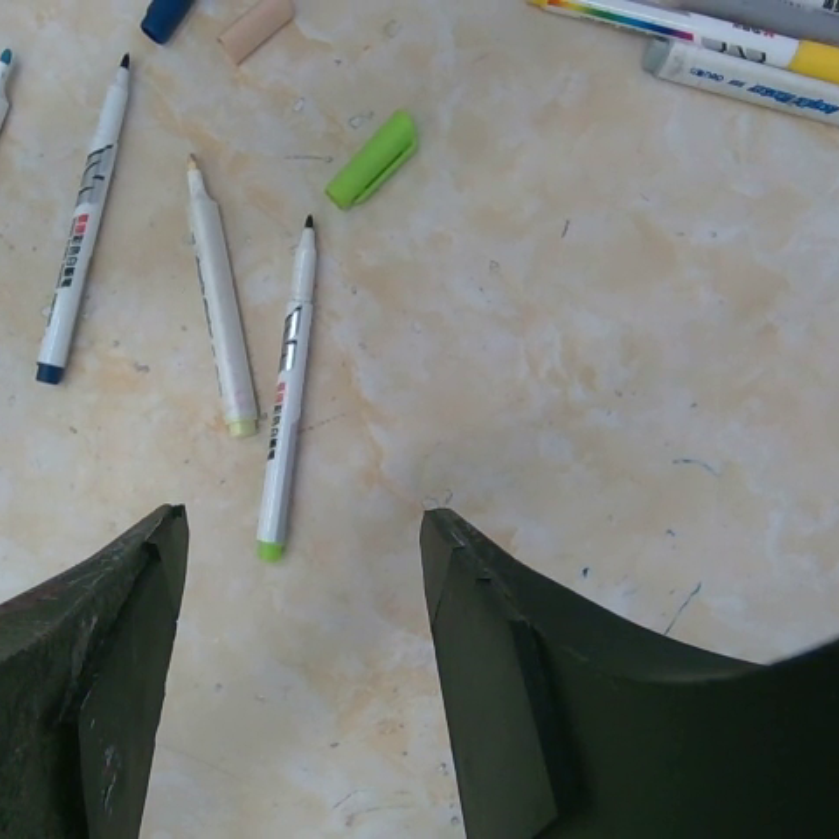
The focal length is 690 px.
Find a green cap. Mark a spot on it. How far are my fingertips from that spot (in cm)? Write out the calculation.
Where the fingertips would meet: pixel (305, 518), depth: about 14.9 cm
Green cap: pixel (390, 147), depth: about 26.1 cm
Ahead = object depth - fingertip depth = 26.1 - 14.9 = 11.2 cm
Right of the fingertips: about 2.9 cm
Down from the fingertips: about -12.6 cm
Distance = sqrt(ahead^2 + right^2 + down^2) = sqrt(11.2^2 + 2.9^2 + (-12.6)^2) = 17.1 cm
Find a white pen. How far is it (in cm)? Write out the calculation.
Pixel: (298, 322)
Edge pixels: (269, 561), (310, 218)
Span in the image = sqrt((310 - 269)^2 + (561 - 218)^2) = 345 px
Actual span: about 13.4 cm
Depth = focal length * actual span / span in the image = 690 * 13.4 / 345 = 26.8 cm
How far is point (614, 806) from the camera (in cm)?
6.2
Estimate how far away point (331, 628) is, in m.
0.27
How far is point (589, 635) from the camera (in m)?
0.08
